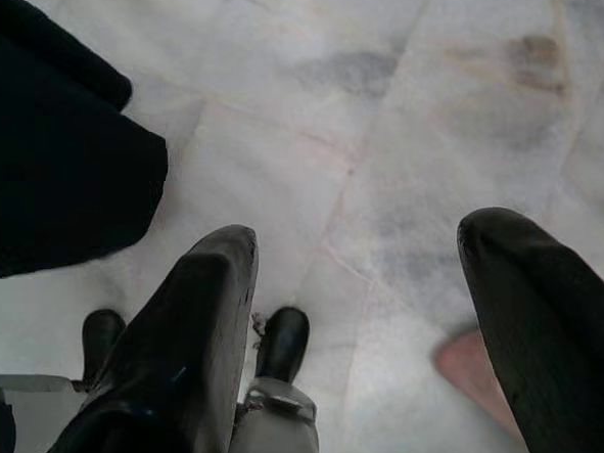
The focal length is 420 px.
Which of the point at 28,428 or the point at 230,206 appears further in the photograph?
the point at 230,206

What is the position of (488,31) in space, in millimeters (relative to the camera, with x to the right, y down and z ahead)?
(311, -327, 691)

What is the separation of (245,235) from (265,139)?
0.605 m

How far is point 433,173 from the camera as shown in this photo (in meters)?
0.676

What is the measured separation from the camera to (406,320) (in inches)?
26.09

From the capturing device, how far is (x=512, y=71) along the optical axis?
688mm

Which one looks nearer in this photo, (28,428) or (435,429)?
(28,428)

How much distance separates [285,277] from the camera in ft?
2.198

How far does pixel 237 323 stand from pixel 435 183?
0.647 meters

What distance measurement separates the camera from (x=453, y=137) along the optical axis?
68.0cm

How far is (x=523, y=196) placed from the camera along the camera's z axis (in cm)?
67.6

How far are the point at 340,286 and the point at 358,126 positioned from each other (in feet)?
0.869

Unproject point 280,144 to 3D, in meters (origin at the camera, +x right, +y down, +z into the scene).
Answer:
(-0.036, -0.136, 0.683)

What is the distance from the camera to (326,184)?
2.222 feet

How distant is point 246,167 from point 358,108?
20.8 cm

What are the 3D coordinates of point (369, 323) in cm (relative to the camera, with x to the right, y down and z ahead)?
(10.7, 15.5, 66.1)

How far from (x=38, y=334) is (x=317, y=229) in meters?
0.486

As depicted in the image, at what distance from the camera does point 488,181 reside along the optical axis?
67.6cm

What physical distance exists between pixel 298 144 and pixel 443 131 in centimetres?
23.9

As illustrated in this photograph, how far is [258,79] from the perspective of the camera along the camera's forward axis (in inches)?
27.15
